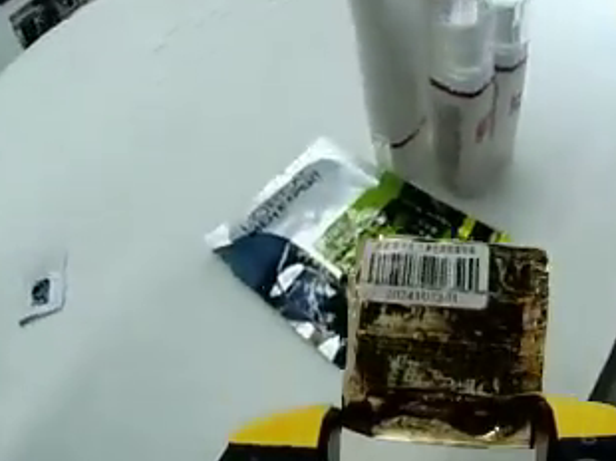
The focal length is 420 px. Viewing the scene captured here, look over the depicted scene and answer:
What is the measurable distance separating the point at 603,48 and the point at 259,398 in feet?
1.42

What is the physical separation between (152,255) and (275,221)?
0.327 ft

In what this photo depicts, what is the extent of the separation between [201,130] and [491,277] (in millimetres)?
312

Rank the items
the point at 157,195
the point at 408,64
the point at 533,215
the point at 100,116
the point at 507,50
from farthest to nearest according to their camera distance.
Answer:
the point at 100,116
the point at 157,195
the point at 533,215
the point at 408,64
the point at 507,50

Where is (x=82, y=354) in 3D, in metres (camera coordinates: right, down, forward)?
(-0.169, 0.087, 0.264)

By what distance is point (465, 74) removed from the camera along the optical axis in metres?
0.18

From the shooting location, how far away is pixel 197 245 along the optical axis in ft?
0.95

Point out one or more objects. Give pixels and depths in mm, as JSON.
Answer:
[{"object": "gold foil sachet", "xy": [446, 336], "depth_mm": 111}, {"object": "white counter", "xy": [161, 191], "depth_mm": 332}]

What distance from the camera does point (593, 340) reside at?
180 millimetres

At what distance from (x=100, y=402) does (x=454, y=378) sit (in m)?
0.24

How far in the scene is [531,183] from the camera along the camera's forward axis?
0.25 m

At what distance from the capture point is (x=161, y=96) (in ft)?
1.40

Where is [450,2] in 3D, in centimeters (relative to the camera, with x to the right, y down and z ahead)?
(7.1, -12.5, 19.6)

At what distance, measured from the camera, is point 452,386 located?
10.6cm

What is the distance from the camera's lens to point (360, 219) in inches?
10.26

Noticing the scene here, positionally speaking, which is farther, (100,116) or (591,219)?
(100,116)

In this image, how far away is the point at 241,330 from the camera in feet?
0.80

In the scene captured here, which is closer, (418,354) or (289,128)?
(418,354)
